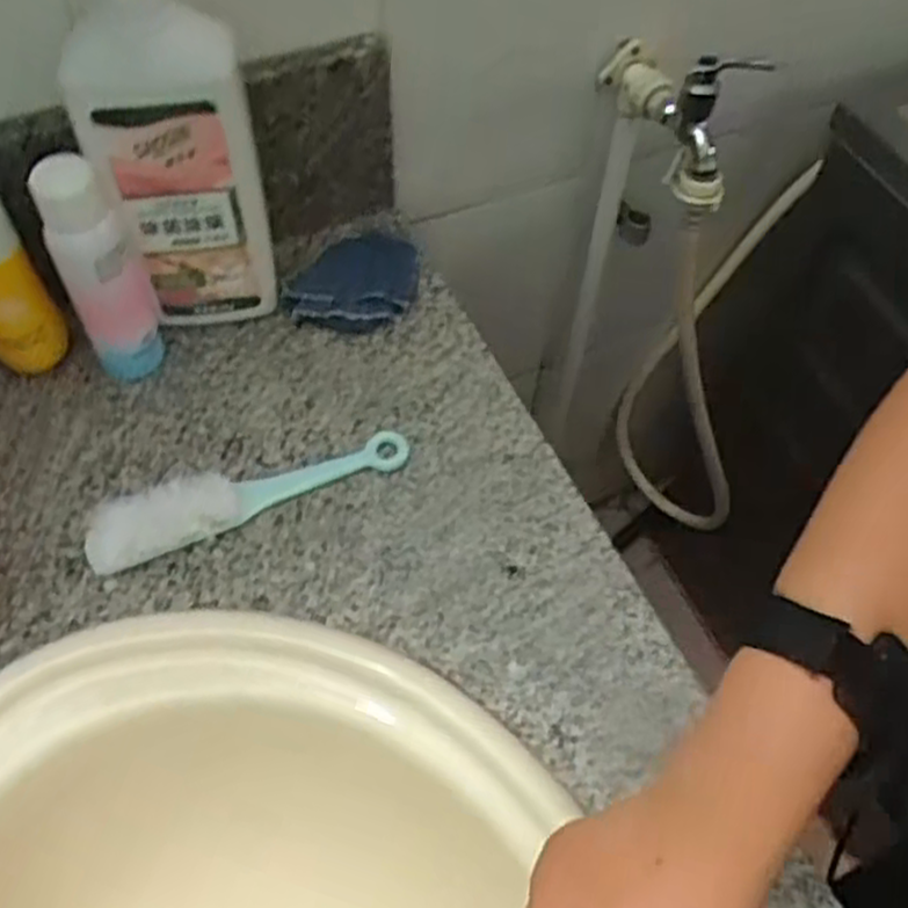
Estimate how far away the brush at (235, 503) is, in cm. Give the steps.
Edge pixels: (83, 549), (396, 432)
Physical size across the line of sight ≈ 21.4 cm
Size in pixels = sqrt((396 - 83)^2 + (549 - 432)^2) = 334 px
Focal length ≈ 920 px
Distance from the camera = focal length * physical size / size in pixels = 920 * 21.4 / 334 = 58.9 cm
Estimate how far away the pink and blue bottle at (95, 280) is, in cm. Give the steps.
Edge pixels: (46, 155), (147, 375)
Physical size across the line of sight ≈ 15.7 cm
Size in pixels = sqrt((147 - 46)^2 + (375 - 155)^2) = 242 px
Distance from the camera = focal length * physical size / size in pixels = 920 * 15.7 / 242 = 59.7 cm
